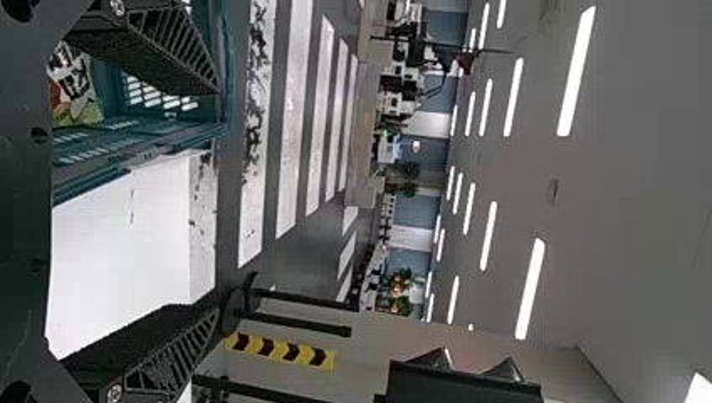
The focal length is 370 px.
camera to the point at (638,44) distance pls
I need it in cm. About 271.3 cm from the camera.
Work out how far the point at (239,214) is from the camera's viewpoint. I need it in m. It's about 2.559 m away.
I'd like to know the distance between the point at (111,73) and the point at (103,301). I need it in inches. I'd say 12.2 in.
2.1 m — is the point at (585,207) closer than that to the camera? no
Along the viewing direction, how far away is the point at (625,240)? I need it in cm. Around 254.3 cm.
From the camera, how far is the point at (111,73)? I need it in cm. About 45.8 cm.
